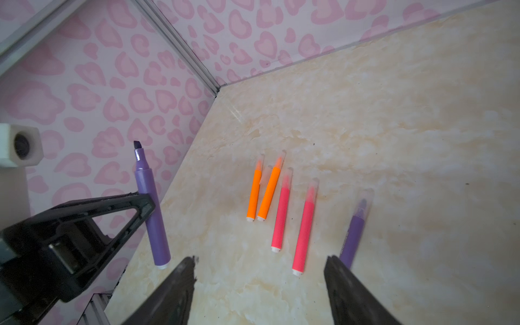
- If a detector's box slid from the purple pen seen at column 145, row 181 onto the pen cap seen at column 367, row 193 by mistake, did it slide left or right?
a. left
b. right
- b. right
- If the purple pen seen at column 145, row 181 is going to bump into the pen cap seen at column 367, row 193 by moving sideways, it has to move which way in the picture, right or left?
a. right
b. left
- a. right
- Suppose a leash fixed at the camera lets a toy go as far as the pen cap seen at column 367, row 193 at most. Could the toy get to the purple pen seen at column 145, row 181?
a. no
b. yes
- b. yes
